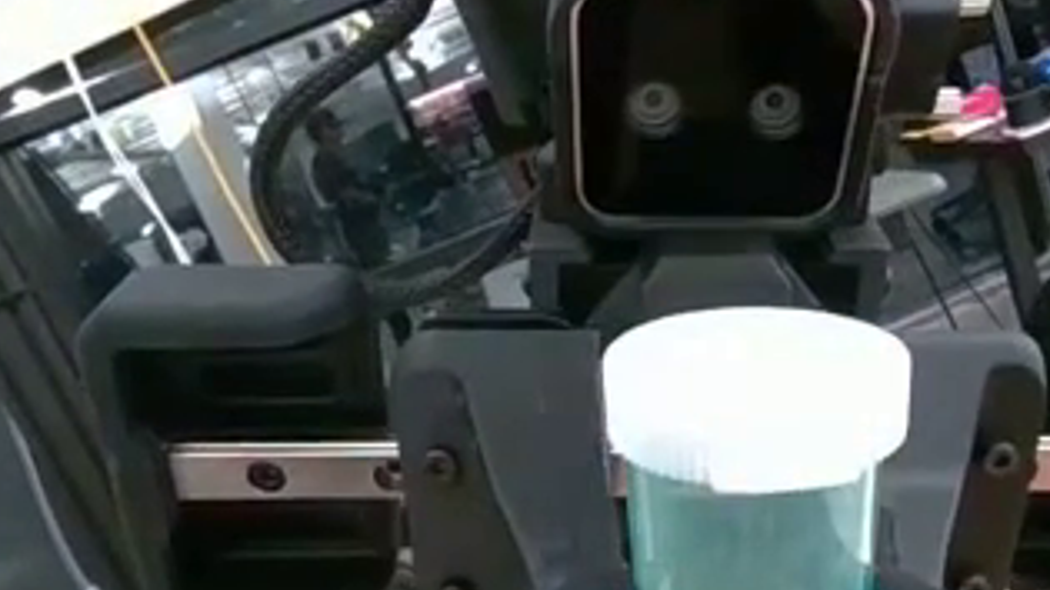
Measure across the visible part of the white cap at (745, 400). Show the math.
Real span ~ 2.6 cm
Edges: (608, 400), (908, 400)
Span in the image = 908 - 608 = 300 px
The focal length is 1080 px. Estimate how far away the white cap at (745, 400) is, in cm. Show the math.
Depth = focal length * real span / span in the image = 1080 * 2.6 / 300 = 9.4 cm
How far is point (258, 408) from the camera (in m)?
0.162
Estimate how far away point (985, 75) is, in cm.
267.5
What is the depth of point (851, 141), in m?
0.164
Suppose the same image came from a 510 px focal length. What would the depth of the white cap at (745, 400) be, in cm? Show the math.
Depth = focal length * real span / span in the image = 510 * 2.6 / 300 = 4.4 cm
